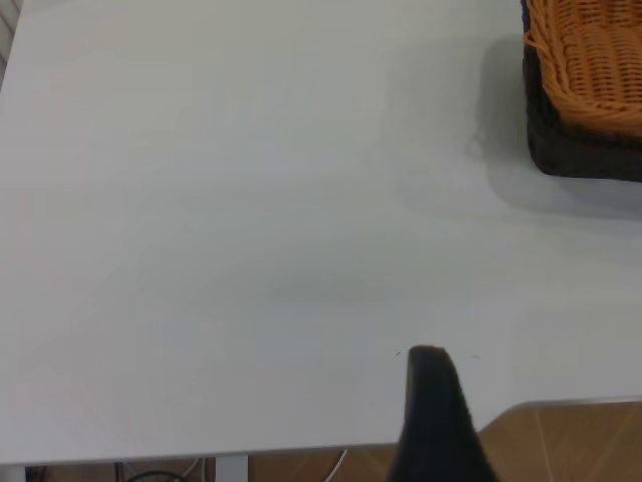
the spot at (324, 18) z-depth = 63.6 centimetres
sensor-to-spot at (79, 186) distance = 55.1 centimetres
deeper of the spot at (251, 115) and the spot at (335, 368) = the spot at (251, 115)
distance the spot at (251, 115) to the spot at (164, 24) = 14.9 centimetres
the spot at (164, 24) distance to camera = 63.4 centimetres
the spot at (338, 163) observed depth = 56.0 centimetres
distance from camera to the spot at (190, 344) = 48.7 centimetres
